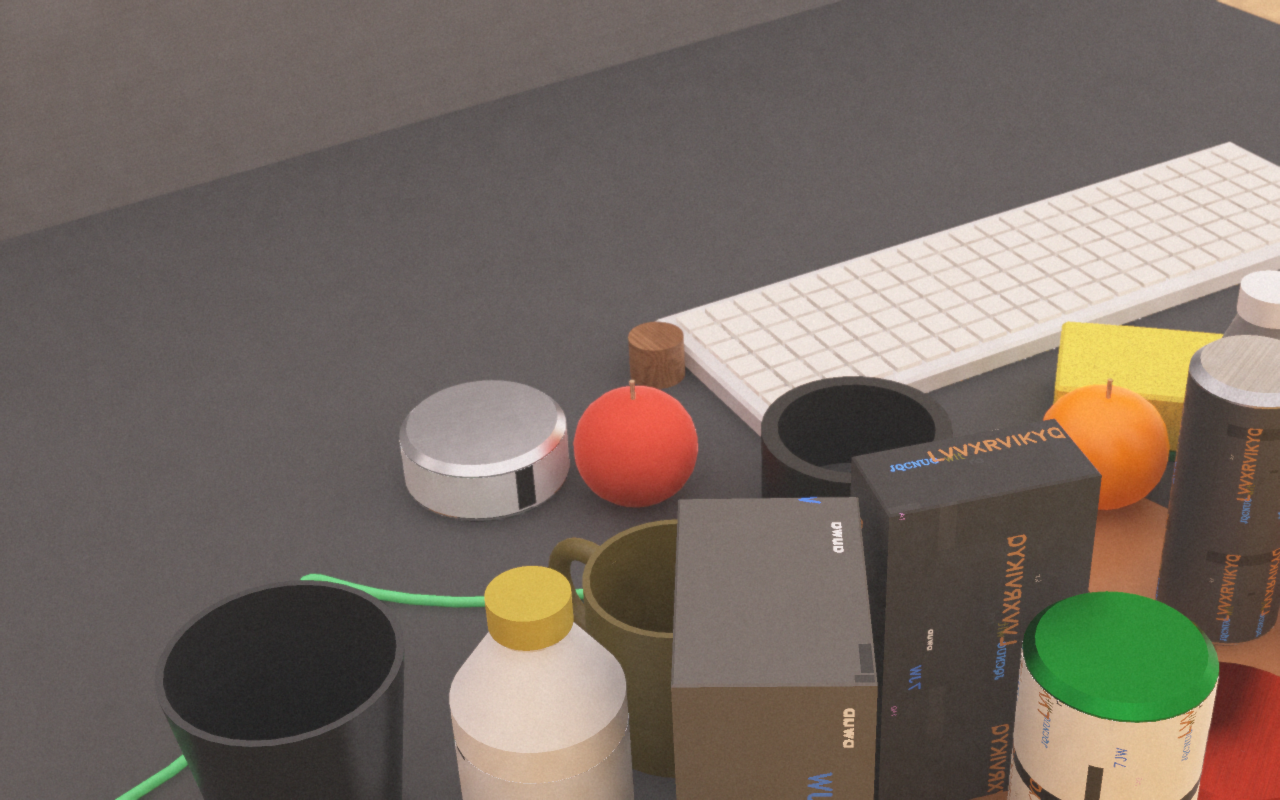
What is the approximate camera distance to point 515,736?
61.3 cm

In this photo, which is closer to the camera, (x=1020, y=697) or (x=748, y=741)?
(x=748, y=741)

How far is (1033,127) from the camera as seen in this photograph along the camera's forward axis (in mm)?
1246

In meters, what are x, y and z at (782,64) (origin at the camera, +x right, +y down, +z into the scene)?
(0.109, -0.256, 1.359)

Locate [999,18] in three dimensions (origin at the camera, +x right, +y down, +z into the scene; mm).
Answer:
(286, -303, 1416)

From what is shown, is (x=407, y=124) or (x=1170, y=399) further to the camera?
(x=407, y=124)

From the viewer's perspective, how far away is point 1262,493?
0.74m

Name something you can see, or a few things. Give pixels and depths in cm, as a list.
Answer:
- box [772,651]: 57.5 cm
- keyboard [996,284]: 103.3 cm

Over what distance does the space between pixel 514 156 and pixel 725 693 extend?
739mm

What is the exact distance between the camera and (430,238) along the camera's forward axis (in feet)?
3.77

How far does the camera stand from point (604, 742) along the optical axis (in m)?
0.62

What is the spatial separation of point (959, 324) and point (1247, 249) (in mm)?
193

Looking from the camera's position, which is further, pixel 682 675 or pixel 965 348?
pixel 965 348

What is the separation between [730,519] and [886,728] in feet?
0.38

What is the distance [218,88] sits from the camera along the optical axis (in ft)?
3.96

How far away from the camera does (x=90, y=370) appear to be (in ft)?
3.39

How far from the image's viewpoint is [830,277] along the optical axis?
1049 mm

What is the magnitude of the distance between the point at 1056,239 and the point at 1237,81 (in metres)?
0.32
